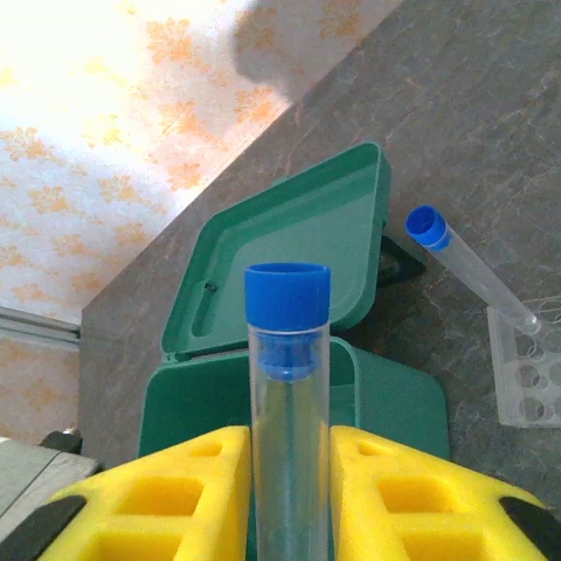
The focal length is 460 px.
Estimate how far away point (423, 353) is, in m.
0.360
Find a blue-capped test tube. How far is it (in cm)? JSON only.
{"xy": [286, 292], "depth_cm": 8.0}
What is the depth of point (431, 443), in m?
0.299
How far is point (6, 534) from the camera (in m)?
0.080
